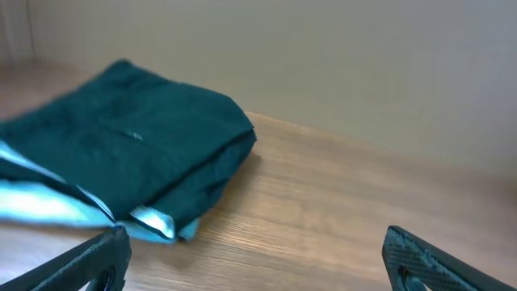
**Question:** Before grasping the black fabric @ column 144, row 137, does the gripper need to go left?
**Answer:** Yep.

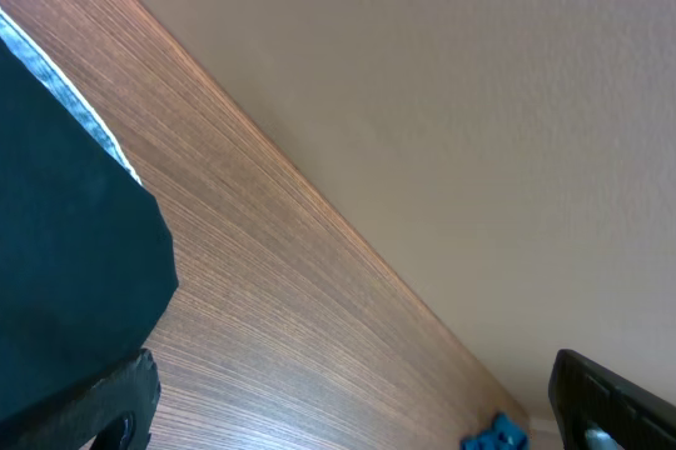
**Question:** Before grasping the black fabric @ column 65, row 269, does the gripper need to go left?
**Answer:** Yep.

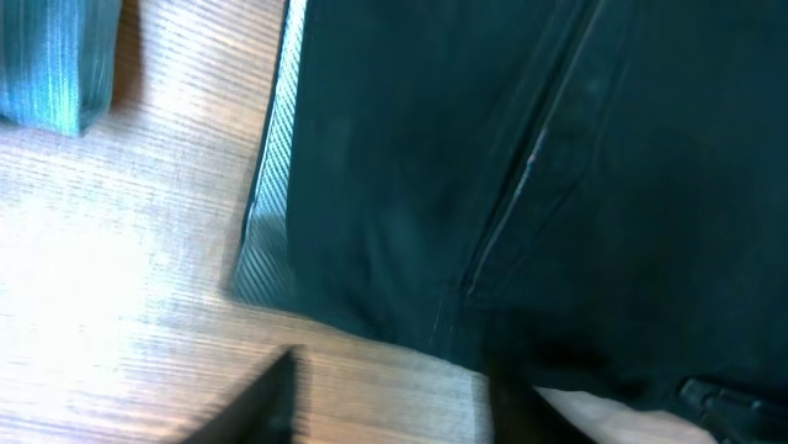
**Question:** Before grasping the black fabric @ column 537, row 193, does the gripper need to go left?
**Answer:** Nope.

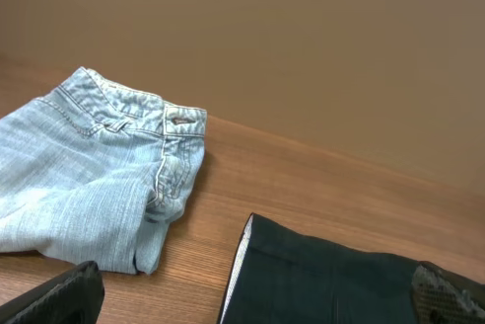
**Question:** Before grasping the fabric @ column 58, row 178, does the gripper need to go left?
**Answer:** Yep.

